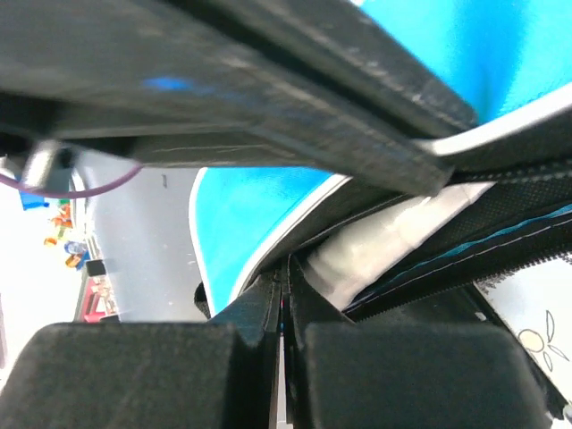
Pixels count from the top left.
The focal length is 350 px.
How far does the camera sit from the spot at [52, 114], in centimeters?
about 7.1 centimeters
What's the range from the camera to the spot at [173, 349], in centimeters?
about 3.3 centimeters
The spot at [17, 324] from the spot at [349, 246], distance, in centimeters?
about 250.9 centimeters
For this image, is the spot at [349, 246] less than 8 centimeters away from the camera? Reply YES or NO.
NO
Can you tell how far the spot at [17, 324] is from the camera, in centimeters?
about 199.2 centimeters
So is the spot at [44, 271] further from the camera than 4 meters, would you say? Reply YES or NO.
NO
